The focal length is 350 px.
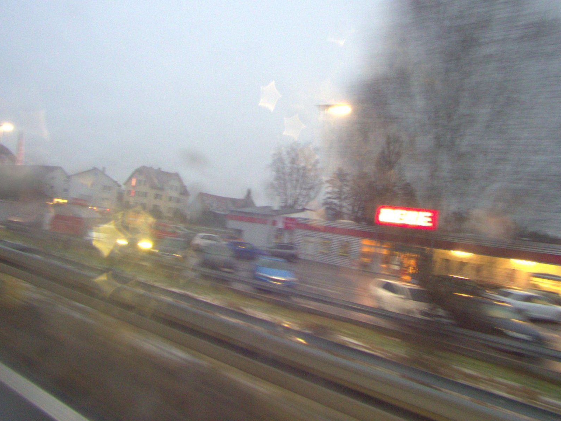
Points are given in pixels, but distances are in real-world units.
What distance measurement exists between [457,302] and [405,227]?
1379mm

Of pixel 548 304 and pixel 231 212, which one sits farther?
pixel 231 212

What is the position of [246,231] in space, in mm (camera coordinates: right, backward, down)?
(-4715, -47774, 2764)

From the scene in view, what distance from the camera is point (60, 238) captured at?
2218 cm

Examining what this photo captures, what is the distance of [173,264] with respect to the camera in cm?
1896

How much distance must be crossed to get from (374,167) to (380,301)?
12.1 metres

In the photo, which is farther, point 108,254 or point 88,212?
point 88,212

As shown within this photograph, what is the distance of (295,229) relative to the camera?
144 feet

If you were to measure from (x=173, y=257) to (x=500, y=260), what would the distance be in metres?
16.9

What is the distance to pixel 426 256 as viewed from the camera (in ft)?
16.6

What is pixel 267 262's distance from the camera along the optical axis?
16375 mm

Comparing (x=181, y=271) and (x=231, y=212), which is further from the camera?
(x=231, y=212)

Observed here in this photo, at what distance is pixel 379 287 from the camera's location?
52.3 ft

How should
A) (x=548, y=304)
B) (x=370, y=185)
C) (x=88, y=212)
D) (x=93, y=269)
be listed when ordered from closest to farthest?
(x=370, y=185) → (x=93, y=269) → (x=548, y=304) → (x=88, y=212)

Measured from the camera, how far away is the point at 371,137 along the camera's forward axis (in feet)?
14.6

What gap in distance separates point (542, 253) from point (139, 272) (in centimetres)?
1679

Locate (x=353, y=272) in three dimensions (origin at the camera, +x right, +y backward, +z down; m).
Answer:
(7.87, -36.92, 6.34)

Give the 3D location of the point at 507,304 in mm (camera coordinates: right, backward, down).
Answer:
(3078, -4690, 1229)

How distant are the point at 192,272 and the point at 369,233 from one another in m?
12.7

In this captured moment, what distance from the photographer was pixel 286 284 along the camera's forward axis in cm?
1597

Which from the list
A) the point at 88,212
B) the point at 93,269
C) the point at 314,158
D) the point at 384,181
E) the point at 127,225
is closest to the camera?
the point at 384,181

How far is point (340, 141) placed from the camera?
570 centimetres

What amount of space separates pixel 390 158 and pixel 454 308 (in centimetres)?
232
